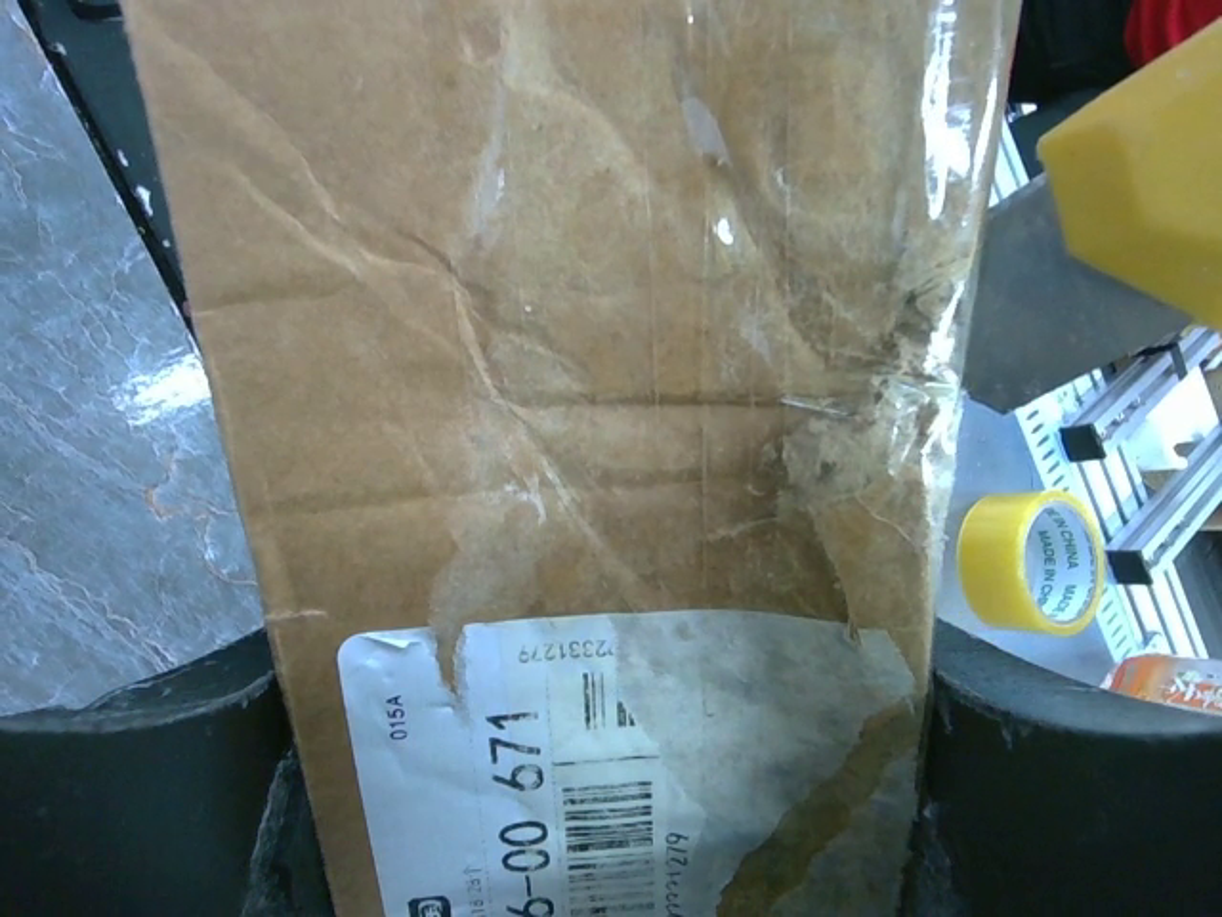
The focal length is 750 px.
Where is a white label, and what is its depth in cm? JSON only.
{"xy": [587, 782], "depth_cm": 7.8}
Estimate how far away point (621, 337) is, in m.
0.07
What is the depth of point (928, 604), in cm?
7.4
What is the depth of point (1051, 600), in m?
0.51
